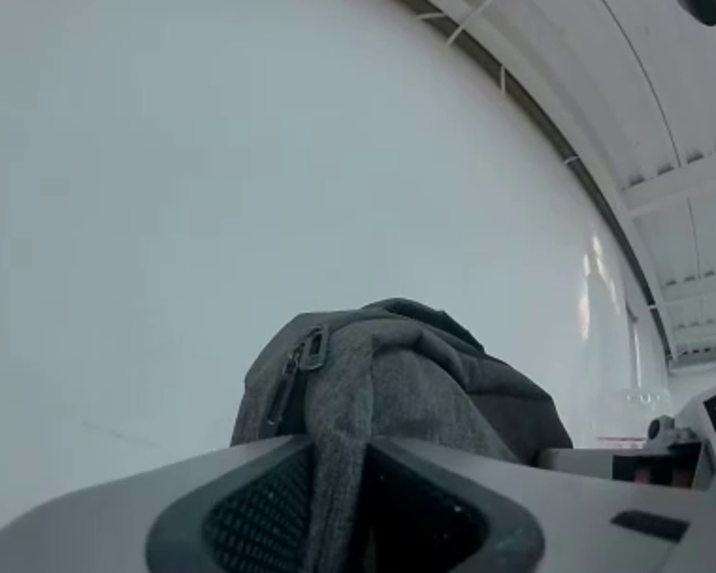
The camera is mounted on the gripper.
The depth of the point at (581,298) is one thousand one hundred three millimetres.
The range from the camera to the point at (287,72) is five hundred thirty-two millimetres.
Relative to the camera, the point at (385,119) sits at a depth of six hundred fifty-five millimetres.
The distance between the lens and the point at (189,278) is three hundred fifty-one millimetres.
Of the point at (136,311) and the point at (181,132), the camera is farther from the point at (181,132).
